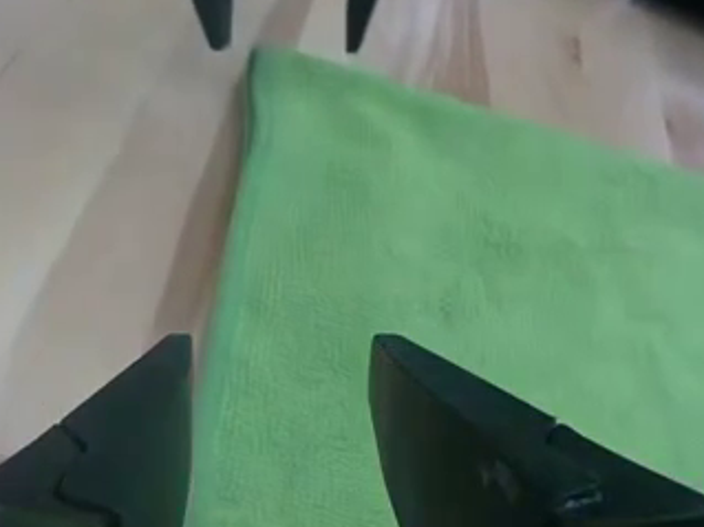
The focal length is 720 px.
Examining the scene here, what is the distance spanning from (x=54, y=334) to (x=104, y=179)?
0.197ft

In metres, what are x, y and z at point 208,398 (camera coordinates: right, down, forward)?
(-0.040, 0.038, 0.198)

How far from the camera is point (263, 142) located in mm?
257

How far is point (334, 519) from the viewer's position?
19.5cm

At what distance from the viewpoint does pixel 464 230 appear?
0.27m

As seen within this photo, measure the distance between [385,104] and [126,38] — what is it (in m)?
0.11

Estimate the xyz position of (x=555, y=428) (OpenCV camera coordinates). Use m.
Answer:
(0.020, 0.017, 0.080)

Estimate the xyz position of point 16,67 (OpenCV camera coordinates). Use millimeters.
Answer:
(-118, -70, 234)

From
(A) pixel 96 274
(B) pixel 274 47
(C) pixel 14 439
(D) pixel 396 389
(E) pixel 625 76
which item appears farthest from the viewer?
(E) pixel 625 76

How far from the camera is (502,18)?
37.3 centimetres

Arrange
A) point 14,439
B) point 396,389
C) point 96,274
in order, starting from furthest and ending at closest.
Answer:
1. point 96,274
2. point 14,439
3. point 396,389

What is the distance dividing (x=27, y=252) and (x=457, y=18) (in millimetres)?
245

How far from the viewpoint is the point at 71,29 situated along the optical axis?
0.840 feet

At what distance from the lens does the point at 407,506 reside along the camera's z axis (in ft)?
0.31

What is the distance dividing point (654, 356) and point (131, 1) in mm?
241

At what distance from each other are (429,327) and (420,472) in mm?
152

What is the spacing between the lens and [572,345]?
0.27 m

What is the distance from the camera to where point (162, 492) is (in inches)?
2.92

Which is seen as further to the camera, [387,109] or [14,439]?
[387,109]

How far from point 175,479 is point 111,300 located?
0.425 feet

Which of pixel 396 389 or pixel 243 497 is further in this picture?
pixel 243 497

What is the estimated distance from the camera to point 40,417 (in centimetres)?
17.5

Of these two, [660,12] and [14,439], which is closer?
[14,439]
